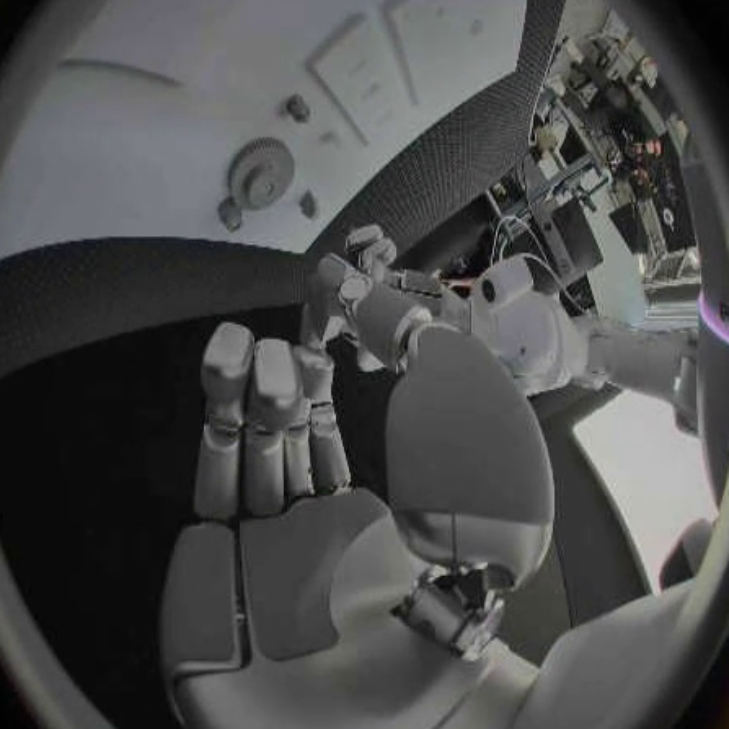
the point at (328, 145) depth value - 174 mm
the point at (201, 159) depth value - 107 mm
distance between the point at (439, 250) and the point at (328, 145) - 1199 mm
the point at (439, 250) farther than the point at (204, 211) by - 1058 mm
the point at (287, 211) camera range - 224 mm
